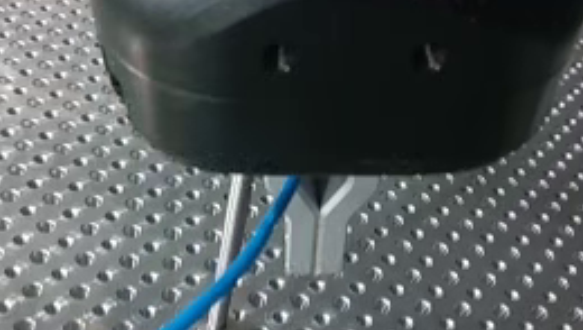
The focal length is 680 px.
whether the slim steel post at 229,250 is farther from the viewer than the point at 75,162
no
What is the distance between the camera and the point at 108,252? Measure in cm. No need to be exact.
around 32 cm
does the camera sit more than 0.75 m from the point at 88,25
no
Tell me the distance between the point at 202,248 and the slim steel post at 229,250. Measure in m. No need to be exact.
around 0.08 m
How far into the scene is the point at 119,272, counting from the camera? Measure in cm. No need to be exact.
around 31 cm
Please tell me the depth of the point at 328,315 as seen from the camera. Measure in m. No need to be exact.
around 0.31 m
